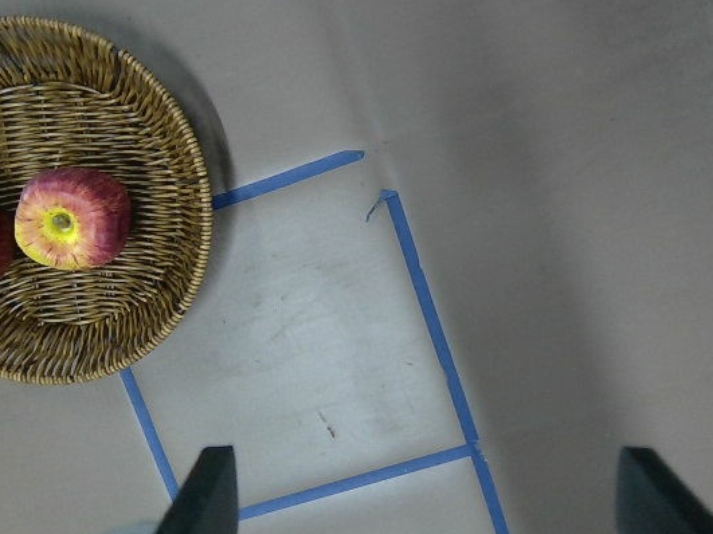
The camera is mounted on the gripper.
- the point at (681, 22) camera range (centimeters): 41.1
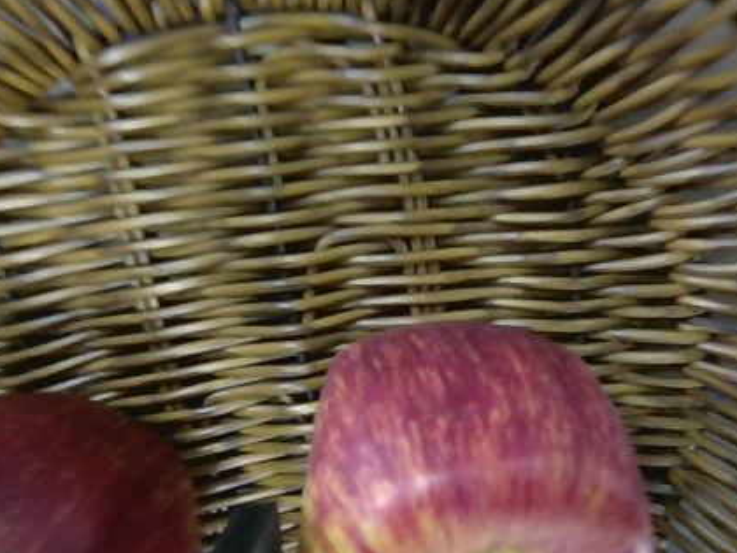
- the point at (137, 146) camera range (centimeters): 17.8
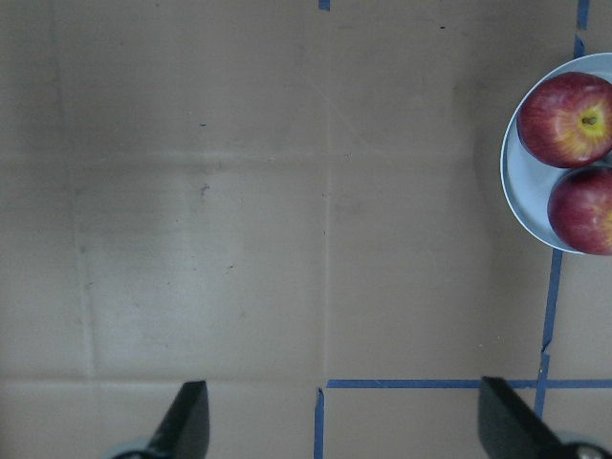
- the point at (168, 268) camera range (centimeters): 44.6
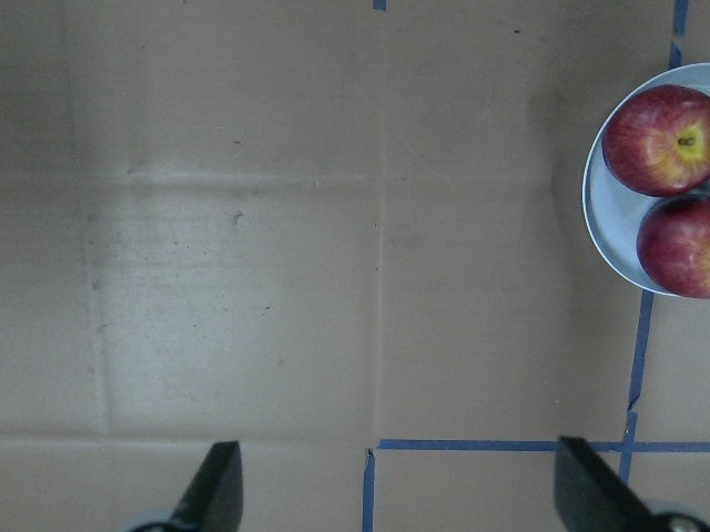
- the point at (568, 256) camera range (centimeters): 43.6
